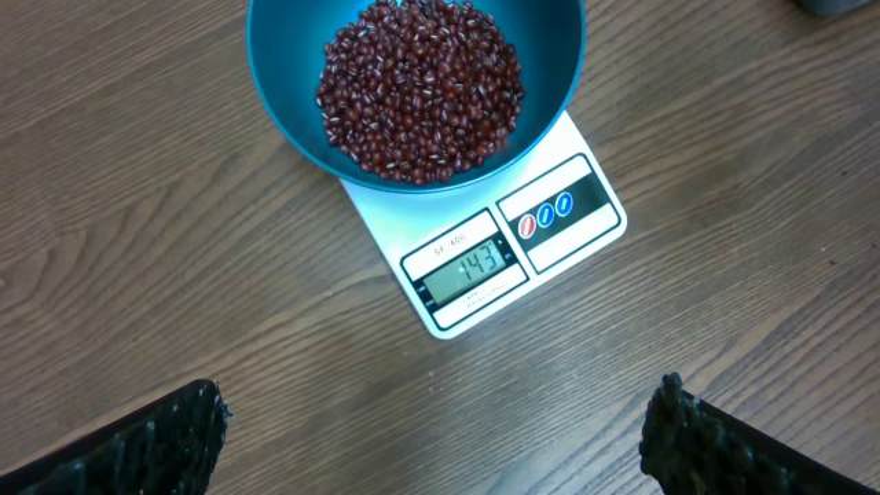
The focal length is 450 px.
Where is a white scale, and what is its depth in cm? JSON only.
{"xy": [481, 239], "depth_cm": 29.2}
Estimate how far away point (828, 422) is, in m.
0.301
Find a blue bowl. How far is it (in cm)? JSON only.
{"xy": [292, 25], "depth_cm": 24.7}
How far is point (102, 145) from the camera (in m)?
0.320
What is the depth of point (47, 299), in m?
0.310
